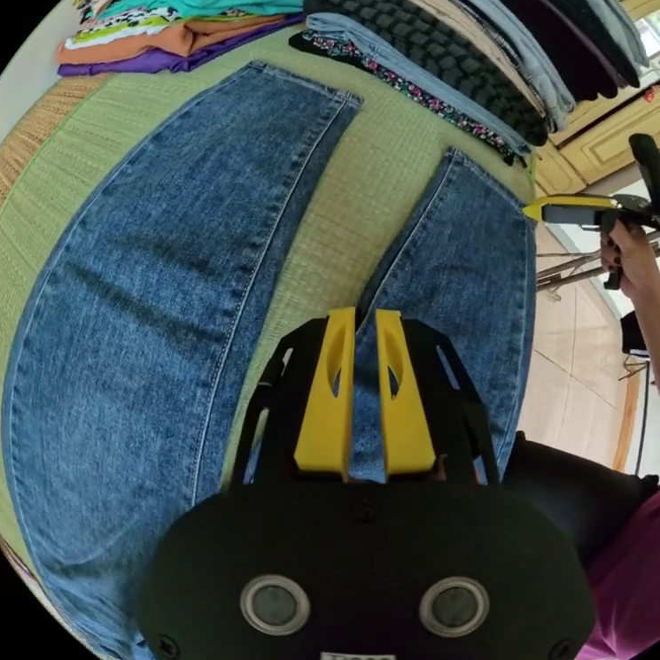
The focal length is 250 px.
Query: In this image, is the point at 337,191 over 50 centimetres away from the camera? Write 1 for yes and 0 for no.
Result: 0
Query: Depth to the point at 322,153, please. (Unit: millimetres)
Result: 260 millimetres
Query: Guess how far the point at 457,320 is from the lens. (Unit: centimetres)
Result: 25.8 centimetres
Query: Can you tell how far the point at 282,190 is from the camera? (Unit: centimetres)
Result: 24.4 centimetres
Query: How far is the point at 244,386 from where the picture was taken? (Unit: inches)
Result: 8.6 inches
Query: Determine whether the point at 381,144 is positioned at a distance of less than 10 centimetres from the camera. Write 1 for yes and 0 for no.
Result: 0
